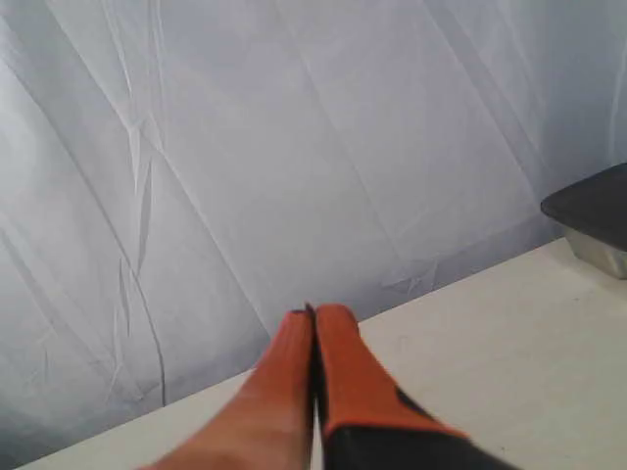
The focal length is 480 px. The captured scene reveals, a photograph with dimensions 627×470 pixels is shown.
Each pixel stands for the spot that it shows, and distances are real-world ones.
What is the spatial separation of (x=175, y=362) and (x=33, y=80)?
47.2 cm

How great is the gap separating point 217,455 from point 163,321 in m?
0.764

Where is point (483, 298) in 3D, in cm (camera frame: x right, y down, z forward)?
(21.7, 10.5, 61.5)

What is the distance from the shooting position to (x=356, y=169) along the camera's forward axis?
69.5 cm

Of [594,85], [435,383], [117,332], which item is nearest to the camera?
[435,383]

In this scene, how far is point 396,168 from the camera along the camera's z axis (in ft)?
2.276

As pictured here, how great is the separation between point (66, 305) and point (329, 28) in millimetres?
583

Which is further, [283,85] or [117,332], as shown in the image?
[117,332]

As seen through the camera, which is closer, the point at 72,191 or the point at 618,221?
the point at 618,221

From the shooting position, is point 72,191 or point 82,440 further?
point 82,440

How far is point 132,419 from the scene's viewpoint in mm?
829

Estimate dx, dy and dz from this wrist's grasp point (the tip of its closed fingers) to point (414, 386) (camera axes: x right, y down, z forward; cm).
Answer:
(10.7, 14.6, 39.2)

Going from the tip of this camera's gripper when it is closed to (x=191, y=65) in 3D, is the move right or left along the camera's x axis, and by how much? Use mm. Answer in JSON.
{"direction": "left", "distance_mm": 163}

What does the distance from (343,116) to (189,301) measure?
1.227 feet

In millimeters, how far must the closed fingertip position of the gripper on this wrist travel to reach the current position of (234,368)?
724

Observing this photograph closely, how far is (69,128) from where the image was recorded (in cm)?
67.8

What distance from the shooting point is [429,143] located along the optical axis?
68.3cm

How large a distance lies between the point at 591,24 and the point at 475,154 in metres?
0.215

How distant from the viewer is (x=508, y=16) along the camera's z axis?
24.91 inches

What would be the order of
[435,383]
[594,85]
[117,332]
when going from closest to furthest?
[435,383] → [594,85] → [117,332]

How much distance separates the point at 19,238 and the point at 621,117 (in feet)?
2.908

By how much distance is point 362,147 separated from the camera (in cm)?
68.5

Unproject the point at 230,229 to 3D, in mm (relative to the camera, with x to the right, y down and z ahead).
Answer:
(-123, 21, 726)

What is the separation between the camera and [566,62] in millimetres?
649

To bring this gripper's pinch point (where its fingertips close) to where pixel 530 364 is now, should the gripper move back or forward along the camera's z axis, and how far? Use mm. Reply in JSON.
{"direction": "forward", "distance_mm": 344}

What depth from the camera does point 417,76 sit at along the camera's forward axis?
655mm

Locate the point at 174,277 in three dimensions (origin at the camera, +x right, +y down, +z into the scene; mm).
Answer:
(-214, 97, 753)
